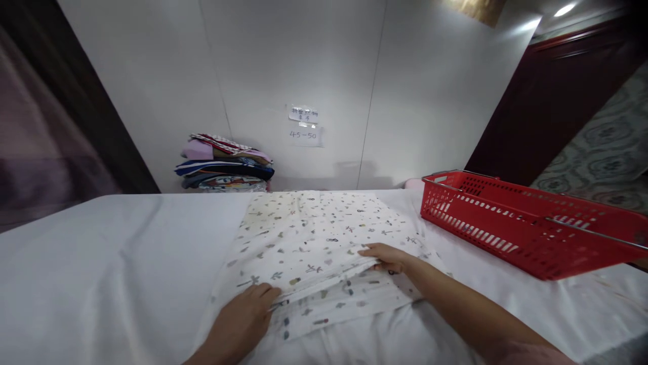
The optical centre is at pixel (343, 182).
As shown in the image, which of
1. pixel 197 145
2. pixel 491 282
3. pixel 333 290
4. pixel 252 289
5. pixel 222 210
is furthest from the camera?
pixel 197 145

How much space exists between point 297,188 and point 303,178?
5.17 inches

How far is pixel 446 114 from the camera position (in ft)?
4.87

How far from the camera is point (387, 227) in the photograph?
0.60m

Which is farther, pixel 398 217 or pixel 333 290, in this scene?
pixel 398 217

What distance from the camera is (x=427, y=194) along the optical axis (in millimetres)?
625

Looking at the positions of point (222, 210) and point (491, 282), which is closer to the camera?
point (491, 282)

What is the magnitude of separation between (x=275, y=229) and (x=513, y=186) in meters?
0.93

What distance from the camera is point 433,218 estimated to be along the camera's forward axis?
64.6 cm

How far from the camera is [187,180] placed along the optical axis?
0.87 metres

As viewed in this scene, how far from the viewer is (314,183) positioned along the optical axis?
1.47 metres

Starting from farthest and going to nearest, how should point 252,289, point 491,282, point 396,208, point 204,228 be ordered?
point 396,208, point 204,228, point 491,282, point 252,289

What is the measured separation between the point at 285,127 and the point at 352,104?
1.872ft

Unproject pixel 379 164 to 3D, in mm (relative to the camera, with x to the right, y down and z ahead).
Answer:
(362, -243, 1581)

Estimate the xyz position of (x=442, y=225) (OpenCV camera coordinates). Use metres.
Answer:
(0.392, 0.222, 0.621)

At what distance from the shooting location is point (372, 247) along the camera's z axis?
1.412 ft

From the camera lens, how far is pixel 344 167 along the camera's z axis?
1.49 m

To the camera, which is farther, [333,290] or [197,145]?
[197,145]

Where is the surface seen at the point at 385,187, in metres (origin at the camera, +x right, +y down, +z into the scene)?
(0.457, 0.057, 1.723)

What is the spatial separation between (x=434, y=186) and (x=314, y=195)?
0.54 m

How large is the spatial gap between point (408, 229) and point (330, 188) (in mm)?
1044

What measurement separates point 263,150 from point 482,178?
135.4 cm

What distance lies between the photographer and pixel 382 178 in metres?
1.68
